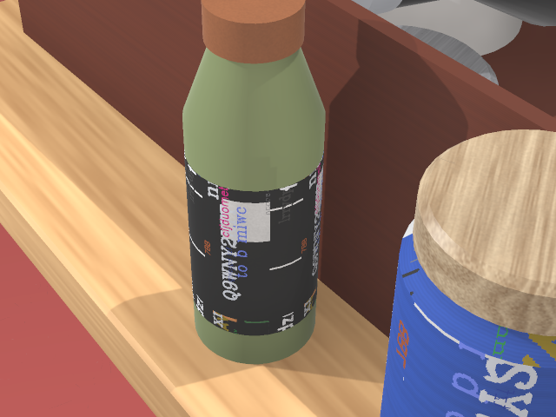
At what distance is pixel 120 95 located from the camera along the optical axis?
0.47m

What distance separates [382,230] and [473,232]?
0.14 metres

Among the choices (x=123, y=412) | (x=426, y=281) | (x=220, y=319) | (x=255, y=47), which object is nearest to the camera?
(x=426, y=281)

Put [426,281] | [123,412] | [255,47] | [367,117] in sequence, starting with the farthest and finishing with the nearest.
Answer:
[123,412], [367,117], [255,47], [426,281]

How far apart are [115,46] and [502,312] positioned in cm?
28.8

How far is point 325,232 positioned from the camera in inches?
15.03

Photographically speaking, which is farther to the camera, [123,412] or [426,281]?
[123,412]

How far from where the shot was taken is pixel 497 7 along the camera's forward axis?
0.44m

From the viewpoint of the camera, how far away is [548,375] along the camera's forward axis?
21.6 centimetres

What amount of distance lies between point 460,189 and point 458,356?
1.42 inches

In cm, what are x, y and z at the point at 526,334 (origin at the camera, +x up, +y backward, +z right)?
(-2.6, -21.5, 5.2)

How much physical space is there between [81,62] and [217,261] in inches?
7.60

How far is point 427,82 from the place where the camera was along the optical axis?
0.991 feet

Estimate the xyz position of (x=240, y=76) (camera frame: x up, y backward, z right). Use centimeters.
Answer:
(3.8, -29.8, -1.1)

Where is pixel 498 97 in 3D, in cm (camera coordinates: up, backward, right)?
(3.0, -28.4, 6.0)

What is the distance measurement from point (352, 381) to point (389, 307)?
0.097ft

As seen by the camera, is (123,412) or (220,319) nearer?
(220,319)

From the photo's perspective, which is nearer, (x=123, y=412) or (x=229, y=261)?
(x=229, y=261)

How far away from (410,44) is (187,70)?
0.13 metres

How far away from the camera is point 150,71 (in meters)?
0.44

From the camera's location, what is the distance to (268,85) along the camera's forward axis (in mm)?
300

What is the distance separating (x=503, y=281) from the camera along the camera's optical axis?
207 millimetres

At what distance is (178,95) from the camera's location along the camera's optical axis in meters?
0.43
